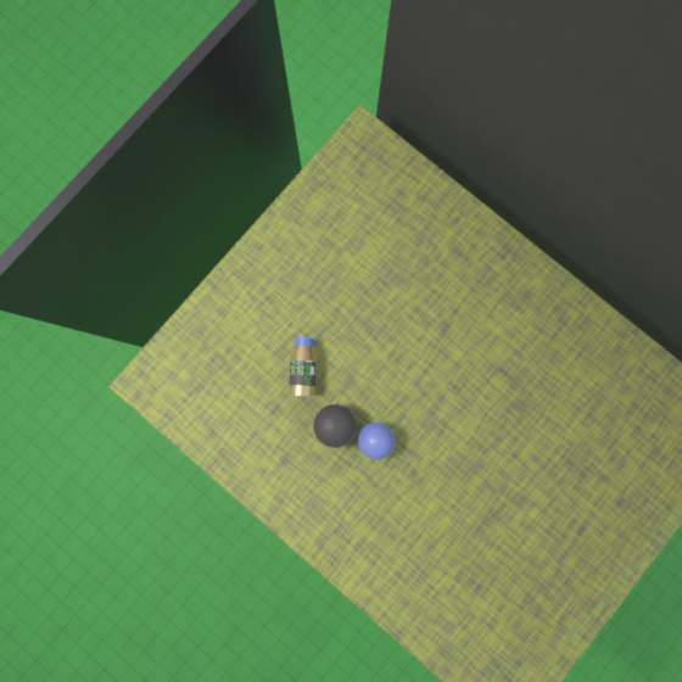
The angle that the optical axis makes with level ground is 84°.
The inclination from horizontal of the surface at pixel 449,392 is 0°.
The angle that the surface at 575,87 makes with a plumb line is 0°.
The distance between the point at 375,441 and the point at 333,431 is 6.6 centimetres.
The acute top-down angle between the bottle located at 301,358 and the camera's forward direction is 0°.
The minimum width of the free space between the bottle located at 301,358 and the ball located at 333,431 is 2.2 centimetres.
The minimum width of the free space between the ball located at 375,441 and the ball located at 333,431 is 0.7 centimetres.
